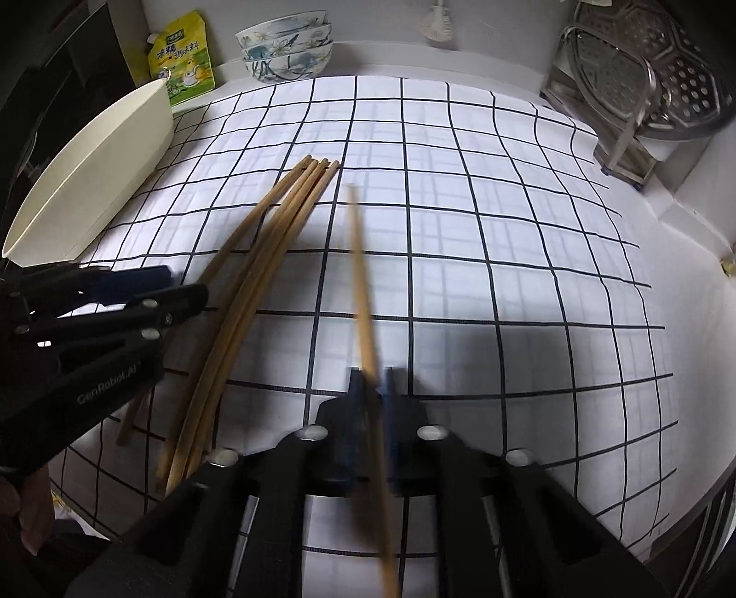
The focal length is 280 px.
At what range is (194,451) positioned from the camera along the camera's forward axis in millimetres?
110

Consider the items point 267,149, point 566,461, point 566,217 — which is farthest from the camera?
point 267,149

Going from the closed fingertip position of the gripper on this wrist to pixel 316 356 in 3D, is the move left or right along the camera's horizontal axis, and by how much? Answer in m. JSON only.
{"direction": "left", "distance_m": 0.027}

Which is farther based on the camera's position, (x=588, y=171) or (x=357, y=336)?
(x=588, y=171)

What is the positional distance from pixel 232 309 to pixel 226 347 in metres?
0.021

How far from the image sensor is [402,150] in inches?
7.81

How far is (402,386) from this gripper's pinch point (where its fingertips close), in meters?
0.014

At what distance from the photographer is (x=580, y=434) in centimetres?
11.2

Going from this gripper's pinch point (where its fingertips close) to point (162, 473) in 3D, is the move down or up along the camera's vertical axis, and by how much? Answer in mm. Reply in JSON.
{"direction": "down", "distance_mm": 48}

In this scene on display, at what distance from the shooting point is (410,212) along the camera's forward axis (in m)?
0.170

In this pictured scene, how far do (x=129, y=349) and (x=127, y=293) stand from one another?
0.271 ft

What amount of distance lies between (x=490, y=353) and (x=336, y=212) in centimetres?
12.3

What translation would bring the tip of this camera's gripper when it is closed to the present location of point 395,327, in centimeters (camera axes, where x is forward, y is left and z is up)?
(1.0, -1.2, 3.0)

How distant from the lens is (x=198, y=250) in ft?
0.526

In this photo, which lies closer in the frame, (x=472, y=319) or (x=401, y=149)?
(x=472, y=319)

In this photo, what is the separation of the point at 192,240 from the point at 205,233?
1.0 cm

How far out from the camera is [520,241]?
6.38 inches

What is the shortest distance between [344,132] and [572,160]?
0.768 ft

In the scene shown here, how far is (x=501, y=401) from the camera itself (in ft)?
0.405

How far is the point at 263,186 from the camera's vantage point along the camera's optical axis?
0.595 ft

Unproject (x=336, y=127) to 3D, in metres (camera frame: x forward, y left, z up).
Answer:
(0.214, 0.030, 0.168)

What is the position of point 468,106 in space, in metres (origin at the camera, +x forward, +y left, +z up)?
(0.215, -0.099, 0.209)

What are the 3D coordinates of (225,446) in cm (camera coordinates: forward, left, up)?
(11.4, 7.1, -6.5)

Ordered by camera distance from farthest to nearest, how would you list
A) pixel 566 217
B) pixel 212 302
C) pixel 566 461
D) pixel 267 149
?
1. pixel 267 149
2. pixel 566 217
3. pixel 212 302
4. pixel 566 461

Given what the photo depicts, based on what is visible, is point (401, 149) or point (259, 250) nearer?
point (259, 250)

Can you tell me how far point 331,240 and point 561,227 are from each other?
0.167 metres

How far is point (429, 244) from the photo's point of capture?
160 mm
